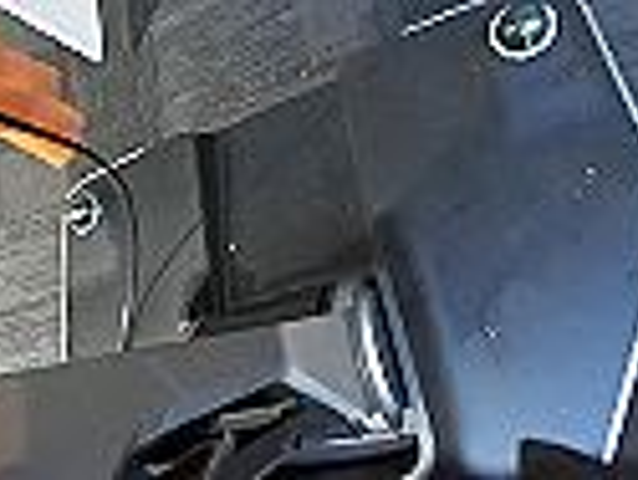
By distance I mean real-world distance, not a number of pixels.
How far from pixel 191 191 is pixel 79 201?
0.545 feet

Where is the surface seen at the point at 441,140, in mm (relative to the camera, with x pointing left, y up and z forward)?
(-115, 93, 423)

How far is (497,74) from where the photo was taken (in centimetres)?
41.4

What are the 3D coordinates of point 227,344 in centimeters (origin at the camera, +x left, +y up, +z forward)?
(4.2, -4.8, 20.2)

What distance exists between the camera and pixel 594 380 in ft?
1.11

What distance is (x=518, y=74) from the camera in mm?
406

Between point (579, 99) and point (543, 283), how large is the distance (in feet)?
0.53

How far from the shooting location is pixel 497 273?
0.38 meters

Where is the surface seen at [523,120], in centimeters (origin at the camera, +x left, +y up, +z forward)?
(-17.9, 10.5, 39.8)

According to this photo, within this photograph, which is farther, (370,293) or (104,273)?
(104,273)

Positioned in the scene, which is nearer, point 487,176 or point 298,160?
point 487,176

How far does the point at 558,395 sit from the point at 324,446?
20.8 cm

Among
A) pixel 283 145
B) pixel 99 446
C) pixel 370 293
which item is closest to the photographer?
pixel 99 446

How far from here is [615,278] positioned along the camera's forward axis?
13.71 inches

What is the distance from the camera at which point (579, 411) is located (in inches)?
13.29

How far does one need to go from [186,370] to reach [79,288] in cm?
46.2

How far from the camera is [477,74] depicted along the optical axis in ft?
1.38

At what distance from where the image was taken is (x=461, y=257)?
1.289ft

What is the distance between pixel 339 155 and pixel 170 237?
218mm

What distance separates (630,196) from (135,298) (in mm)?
501

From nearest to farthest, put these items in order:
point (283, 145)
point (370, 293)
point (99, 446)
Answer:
point (99, 446) → point (370, 293) → point (283, 145)

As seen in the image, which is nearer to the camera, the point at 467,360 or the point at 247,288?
the point at 467,360

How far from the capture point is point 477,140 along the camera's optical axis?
410 millimetres
